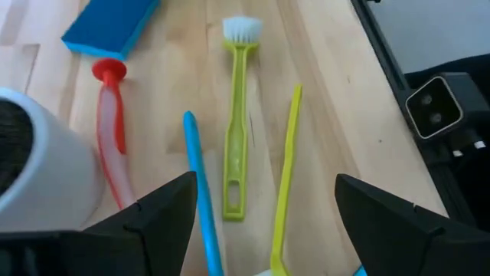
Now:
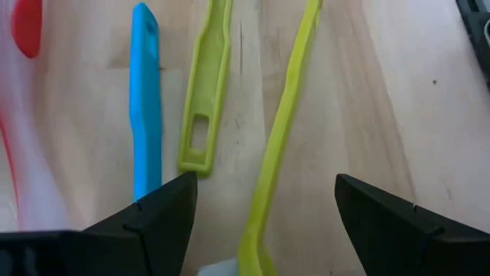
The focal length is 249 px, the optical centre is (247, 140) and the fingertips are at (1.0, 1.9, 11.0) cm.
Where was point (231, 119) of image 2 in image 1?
[252, 180]
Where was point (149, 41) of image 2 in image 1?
[194, 135]
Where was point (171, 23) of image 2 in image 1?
[204, 118]
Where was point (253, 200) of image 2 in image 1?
[273, 231]
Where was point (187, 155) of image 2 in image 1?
[228, 208]
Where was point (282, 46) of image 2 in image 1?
[278, 126]
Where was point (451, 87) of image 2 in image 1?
[391, 144]
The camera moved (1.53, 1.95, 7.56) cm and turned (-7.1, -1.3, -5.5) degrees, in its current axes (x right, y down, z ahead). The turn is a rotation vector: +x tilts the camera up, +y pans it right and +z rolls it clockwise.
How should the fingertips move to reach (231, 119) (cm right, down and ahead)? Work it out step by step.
Same point in image 1: (252, 180)
Lens distortion: small
Without the rotation = (252, 180) rotated by (7.1, 1.3, 5.5) degrees = (255, 149)
Disparity in y = 149 - 119 = 30 px
Pixels from centre = 149 - 140 = 9 px
Depth = (focal length × move down - pixels from centre × move ahead) / disparity = (249 × 1.95 - 9 × 7.56) / 30 = (485.55 - 68.04) / 30 = 417.51 / 30 = 13.9 cm
Right of the camera = (x - centre x) × depth / focal length = (231 - 247) × 13.9 / 249 = -0.9 cm
Down from the camera = (y - centre y) × depth / focal length = (119 - 140) × 13.9 / 249 = -1.2 cm
Offset = (right, down, depth) - fingertips = (-0.9, -1.2, 13.9) - (1.0, 1.9, 11.0) = (-1.9, -3.1, 2.9) cm
Between the fingers? no
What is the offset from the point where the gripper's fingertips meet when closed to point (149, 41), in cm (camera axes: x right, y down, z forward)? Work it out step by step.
Same point in image 1: (194, 135)
Lens distortion: small
Without the rotation = (194, 135) rotated by (7.1, 1.3, 5.5) degrees = (202, 99)
Disparity in y = 99 - 41 = 58 px
Pixels from centre = 99 - 140 = -41 px
Depth = (focal length × move down - pixels from centre × move ahead) / disparity = (249 × 1.95 - (-41) × 7.56) / 58 = (485.55 - (-309.96)) / 58 = 795.51 / 58 = 13.7 cm
Right of the camera = (x - centre x) × depth / focal length = (149 - 247) × 13.7 / 249 = -5.4 cm
Down from the camera = (y - centre y) × depth / focal length = (41 - 140) × 13.7 / 249 = -5.4 cm
Offset = (right, down, depth) - fingertips = (-5.4, -5.4, 13.7) - (1.0, 1.9, 11.0) = (-6.4, -7.3, 2.7) cm
Between the fingers? no
